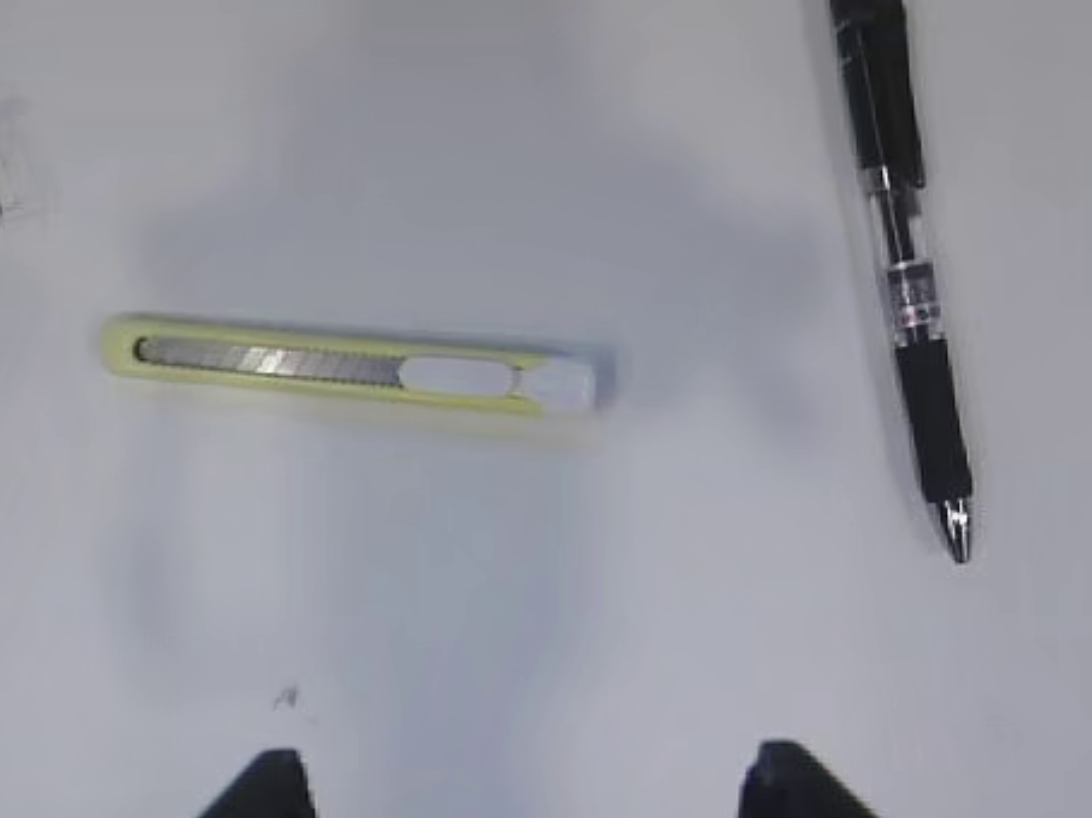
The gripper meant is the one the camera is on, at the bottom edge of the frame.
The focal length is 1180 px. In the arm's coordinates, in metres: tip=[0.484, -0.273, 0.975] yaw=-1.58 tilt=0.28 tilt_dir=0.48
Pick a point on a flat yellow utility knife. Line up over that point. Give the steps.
Flat yellow utility knife: pixel (357, 374)
Going straight down, the gripper lands at: (597, 502)
Error right in the image ≈ -0.060 m
Error up in the image ≈ 0.032 m
Image right, in the arm's axes = (cos(yaw), sin(yaw)) = (cos(-1.58), sin(-1.58)) = (-0.009, -1.000)
Image up, in the arm's axes = (-sin(yaw), cos(yaw)) = (1.000, -0.009)
Move = error right × image right + error up × image up = -0.060 × (-0.009, -1.000) + 0.032 × (1.000, -0.009) = (0.033, 0.060) m
Target = tip + move = (0.484, -0.273) + (0.033, 0.060) = (0.517, -0.213) m
Length of the move = √(0.033² + 0.060²) = 0.068 m
Lined up already (within 0.02 m)? 0.068 ≥ 0.02, so no
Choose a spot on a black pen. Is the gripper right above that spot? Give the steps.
Black pen: pixel (905, 265)
Going straight down, the gripper lands at: (597, 502)
Error right in the image ≈ 0.071 m
Error up in the image ≈ 0.059 m
Image right, in the arm's axes = (cos(yaw), sin(yaw)) = (cos(-1.58), sin(-1.58)) = (-0.009, -1.000)
Image up, in the arm's axes = (-sin(yaw), cos(yaw)) = (1.000, -0.009)
Move = error right × image right + error up × image up = 0.071 × (-0.009, -1.000) + 0.059 × (1.000, -0.009) = (0.058, -0.072) m
Target = tip + move = (0.484, -0.273) + (0.058, -0.072) = (0.542, -0.345) m
Length of the move = √(0.058² + (-0.072)²) = 0.092 m
Lined up (within 0.02 m)? 0.092 ≥ 0.02, so no
